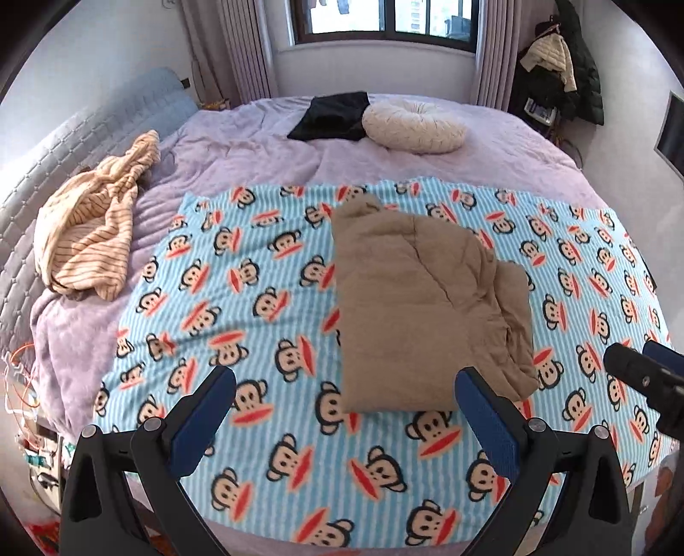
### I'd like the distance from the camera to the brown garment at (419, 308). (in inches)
13.0 inches

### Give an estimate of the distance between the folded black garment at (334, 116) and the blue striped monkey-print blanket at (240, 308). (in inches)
31.0 inches

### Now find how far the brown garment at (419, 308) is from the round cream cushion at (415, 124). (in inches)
25.7 inches

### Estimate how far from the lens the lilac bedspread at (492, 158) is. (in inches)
28.4 inches

